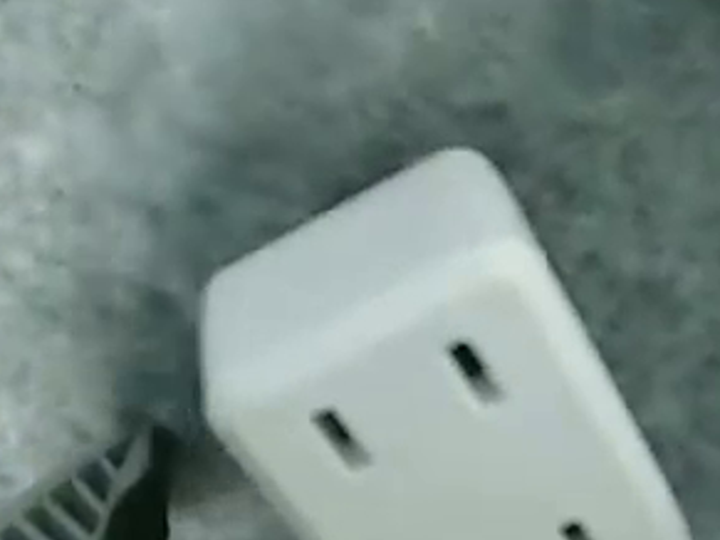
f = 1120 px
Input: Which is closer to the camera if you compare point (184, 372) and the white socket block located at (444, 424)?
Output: white socket block located at (444, 424)
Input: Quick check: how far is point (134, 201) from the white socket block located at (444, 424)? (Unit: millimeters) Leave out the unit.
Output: 40
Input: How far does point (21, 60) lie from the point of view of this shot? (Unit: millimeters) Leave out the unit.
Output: 105
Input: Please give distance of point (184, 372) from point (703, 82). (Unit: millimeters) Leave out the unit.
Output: 61
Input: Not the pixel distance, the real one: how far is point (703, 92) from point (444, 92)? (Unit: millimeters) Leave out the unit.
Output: 24
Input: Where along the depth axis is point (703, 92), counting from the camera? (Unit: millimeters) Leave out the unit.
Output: 108
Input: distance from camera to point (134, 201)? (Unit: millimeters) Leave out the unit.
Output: 113
